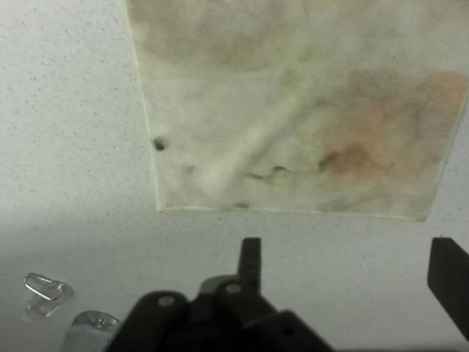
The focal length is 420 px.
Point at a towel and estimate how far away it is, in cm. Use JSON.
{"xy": [304, 108], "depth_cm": 37.8}
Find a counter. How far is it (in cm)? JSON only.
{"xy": [32, 130], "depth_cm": 41.6}
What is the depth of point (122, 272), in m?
0.552
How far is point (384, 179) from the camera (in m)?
0.423
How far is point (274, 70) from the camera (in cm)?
35.7
